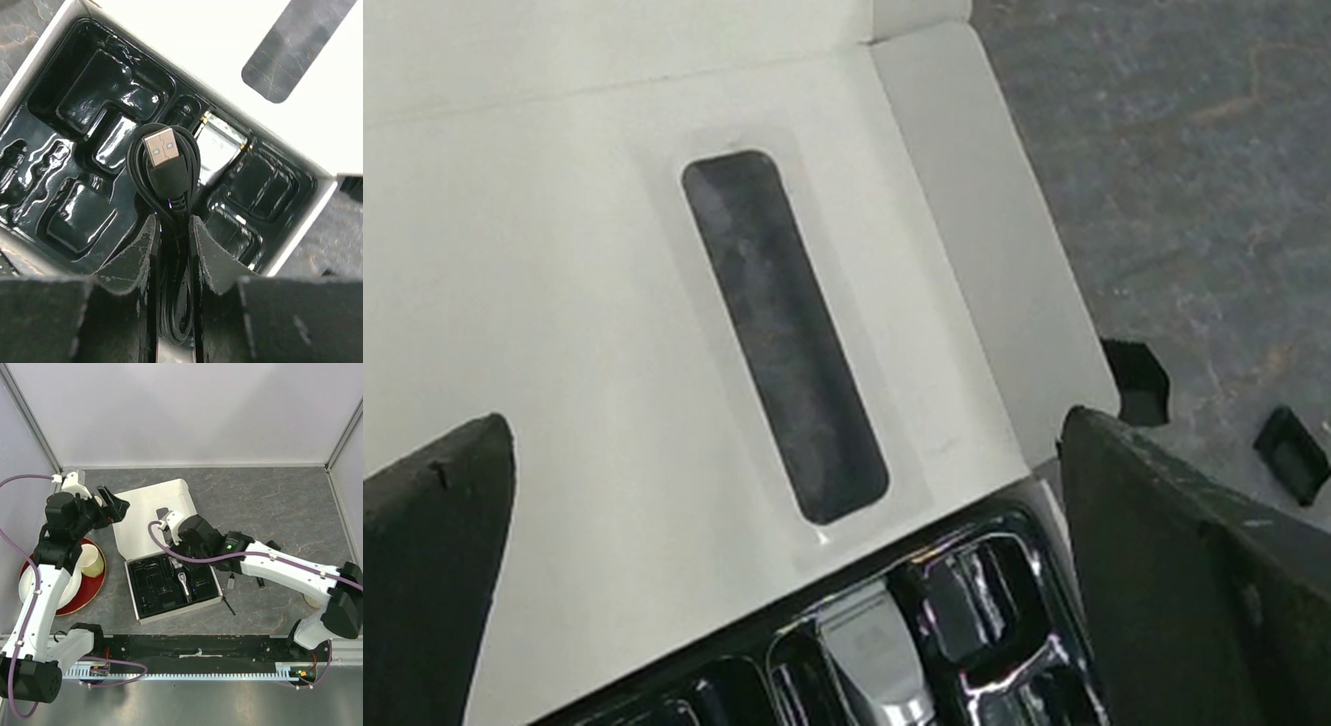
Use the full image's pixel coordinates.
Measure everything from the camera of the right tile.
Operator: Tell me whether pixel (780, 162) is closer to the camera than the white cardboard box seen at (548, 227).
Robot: no
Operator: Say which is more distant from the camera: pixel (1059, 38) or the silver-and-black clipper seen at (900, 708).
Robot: pixel (1059, 38)
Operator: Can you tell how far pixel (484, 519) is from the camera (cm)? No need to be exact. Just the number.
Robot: 13
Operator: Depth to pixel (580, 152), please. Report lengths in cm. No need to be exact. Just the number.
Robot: 38
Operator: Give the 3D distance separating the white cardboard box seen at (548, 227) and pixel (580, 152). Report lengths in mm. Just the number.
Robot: 33
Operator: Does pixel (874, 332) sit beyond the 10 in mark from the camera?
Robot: yes
